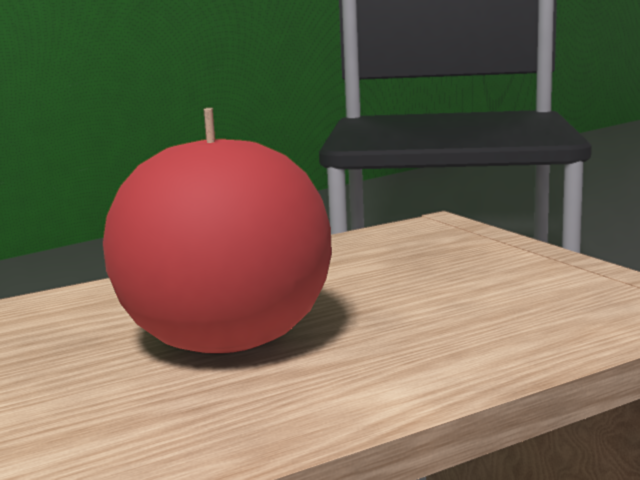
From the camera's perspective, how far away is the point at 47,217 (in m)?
2.619

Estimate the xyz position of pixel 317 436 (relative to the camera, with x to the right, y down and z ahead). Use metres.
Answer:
(-0.001, 0.050, 0.223)

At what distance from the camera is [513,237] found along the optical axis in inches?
15.21

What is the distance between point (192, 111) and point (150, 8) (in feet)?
1.150

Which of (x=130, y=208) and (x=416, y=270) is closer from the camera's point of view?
(x=130, y=208)

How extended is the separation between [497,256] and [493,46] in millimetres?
1439

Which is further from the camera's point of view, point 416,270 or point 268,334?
point 416,270

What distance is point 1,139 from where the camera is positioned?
8.175ft

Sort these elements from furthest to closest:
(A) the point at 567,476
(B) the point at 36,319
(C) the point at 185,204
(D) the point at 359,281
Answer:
(A) the point at 567,476
(D) the point at 359,281
(B) the point at 36,319
(C) the point at 185,204

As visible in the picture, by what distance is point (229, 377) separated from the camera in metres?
0.260

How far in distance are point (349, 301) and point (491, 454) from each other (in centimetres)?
14.3

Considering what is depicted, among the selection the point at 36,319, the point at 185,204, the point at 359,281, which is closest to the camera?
the point at 185,204

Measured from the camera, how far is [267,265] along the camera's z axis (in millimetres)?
248

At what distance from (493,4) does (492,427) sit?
157.7 centimetres

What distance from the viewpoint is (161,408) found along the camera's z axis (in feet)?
0.796

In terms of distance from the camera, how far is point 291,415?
23.5 centimetres

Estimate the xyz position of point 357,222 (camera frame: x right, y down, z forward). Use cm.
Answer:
(7.9, -3.7, 184.0)

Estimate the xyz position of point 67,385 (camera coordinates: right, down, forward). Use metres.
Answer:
(-0.075, 0.043, 0.260)

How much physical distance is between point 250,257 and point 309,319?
64 millimetres

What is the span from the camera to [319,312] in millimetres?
309

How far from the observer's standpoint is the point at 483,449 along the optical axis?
0.774 feet

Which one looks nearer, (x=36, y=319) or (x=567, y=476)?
(x=36, y=319)

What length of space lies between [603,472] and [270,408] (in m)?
0.175
